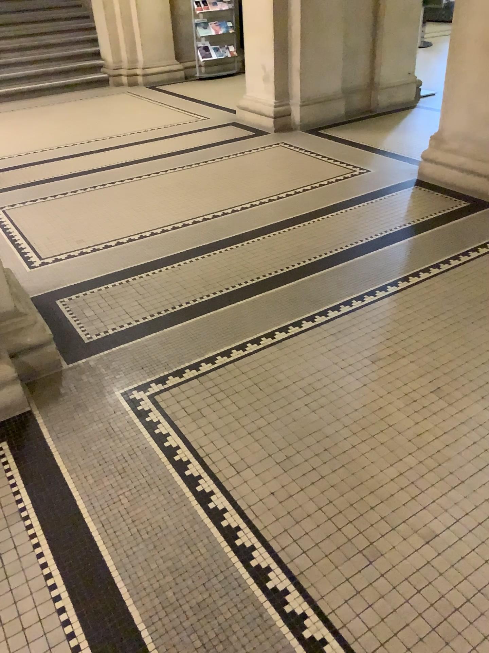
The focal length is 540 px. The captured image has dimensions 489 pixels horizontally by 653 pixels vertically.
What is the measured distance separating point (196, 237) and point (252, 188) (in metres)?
0.94

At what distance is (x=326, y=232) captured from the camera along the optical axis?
3.47 meters

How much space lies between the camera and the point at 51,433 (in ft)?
6.61

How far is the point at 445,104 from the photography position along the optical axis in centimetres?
385

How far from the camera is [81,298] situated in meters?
2.89

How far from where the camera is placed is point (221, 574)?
1.51 metres

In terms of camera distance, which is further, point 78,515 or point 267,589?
point 78,515

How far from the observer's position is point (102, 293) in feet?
9.59

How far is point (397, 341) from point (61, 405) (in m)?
1.46

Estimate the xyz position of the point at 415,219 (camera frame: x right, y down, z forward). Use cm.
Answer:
(113, -66, 356)

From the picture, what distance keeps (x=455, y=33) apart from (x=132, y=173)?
2.70 m

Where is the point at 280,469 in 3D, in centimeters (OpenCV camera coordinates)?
(12, 50, 182)

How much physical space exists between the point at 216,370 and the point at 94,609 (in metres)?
1.06

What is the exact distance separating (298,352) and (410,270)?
3.23 feet

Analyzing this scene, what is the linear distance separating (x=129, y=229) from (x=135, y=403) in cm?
181

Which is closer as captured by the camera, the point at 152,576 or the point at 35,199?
the point at 152,576

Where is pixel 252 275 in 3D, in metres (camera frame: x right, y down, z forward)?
(0.05, -0.24, 3.02)

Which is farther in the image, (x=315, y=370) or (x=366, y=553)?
(x=315, y=370)

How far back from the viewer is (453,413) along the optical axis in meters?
1.99

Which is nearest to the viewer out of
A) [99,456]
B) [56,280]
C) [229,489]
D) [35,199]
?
[229,489]

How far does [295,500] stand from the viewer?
1711 mm

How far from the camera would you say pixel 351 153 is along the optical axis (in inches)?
195

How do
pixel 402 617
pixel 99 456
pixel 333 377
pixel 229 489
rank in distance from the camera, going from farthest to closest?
pixel 333 377 → pixel 99 456 → pixel 229 489 → pixel 402 617
